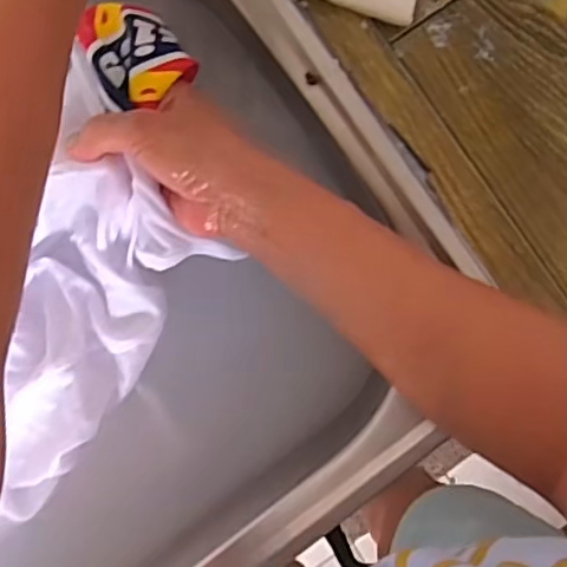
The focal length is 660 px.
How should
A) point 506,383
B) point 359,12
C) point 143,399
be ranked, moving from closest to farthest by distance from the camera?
point 506,383 → point 359,12 → point 143,399

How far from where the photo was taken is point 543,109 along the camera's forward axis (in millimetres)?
363

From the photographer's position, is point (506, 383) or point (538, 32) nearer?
point (506, 383)

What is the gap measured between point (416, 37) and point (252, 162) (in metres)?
0.13

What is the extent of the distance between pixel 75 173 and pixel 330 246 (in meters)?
0.15

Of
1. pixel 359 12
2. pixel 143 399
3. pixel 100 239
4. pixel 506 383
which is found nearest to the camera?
pixel 506 383

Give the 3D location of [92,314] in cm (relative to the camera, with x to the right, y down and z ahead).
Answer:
(-11.4, 1.6, 42.4)

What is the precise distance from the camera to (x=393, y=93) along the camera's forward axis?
36.7cm

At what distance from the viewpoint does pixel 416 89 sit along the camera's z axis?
0.37m

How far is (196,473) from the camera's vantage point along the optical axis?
1.498 feet

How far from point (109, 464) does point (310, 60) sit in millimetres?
279

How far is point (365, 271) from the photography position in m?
0.33

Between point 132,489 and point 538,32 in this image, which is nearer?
point 538,32

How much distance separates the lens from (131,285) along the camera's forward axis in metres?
0.41

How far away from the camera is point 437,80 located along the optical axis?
1.200ft

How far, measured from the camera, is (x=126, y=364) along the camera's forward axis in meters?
0.42

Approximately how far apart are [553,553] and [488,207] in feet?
0.60

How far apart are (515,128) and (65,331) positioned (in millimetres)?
292

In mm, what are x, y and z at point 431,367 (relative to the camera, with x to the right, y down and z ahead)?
(73, 40, 327)

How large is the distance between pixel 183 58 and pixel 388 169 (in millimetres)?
132

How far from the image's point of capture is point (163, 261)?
0.39m

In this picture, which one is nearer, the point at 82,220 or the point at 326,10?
the point at 326,10

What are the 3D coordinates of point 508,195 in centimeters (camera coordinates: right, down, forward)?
(13.0, -5.1, 36.8)
